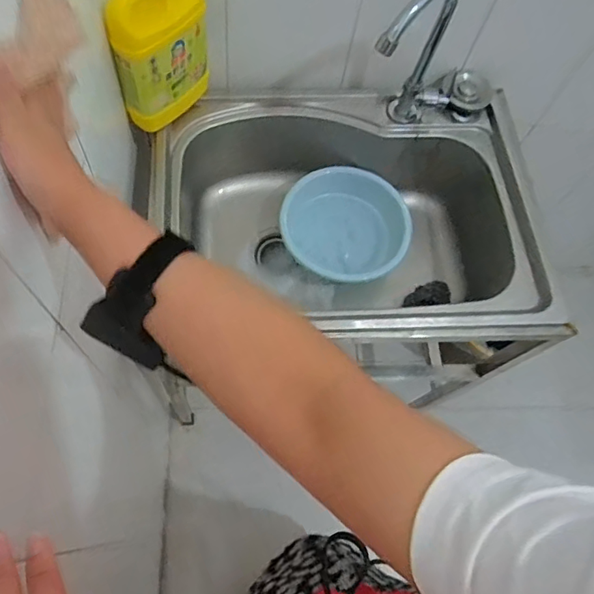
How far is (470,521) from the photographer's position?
235 millimetres

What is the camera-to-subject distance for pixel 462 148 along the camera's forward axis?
88.4cm

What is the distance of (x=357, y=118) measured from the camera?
883 millimetres

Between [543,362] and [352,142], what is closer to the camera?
[352,142]

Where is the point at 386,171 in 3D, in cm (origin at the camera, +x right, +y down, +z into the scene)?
(15.9, -23.0, 93.9)

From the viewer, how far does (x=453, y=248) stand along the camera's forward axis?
0.934 metres

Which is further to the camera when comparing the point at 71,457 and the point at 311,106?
the point at 311,106

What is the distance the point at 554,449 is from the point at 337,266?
41.17 inches

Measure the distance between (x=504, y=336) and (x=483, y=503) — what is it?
0.544m

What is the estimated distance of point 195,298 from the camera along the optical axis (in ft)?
1.066

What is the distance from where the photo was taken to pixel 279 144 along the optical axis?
0.922 metres

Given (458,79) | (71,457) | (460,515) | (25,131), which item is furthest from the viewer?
(458,79)

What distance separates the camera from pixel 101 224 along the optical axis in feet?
1.122

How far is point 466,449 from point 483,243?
64.9cm

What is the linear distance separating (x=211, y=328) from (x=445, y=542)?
17.1 cm

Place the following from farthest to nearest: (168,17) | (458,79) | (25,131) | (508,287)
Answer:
(458,79)
(508,287)
(168,17)
(25,131)

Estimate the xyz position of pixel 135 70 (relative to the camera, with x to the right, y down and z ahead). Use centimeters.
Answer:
(-21.9, -30.8, 65.8)

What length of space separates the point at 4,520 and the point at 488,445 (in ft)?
4.920

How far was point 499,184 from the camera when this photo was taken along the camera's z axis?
85.2 cm

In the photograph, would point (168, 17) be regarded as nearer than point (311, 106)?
Yes

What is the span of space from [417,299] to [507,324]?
198mm

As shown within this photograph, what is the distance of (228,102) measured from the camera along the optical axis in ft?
2.783

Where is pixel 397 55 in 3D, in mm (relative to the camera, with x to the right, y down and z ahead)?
(154, -378, 798)
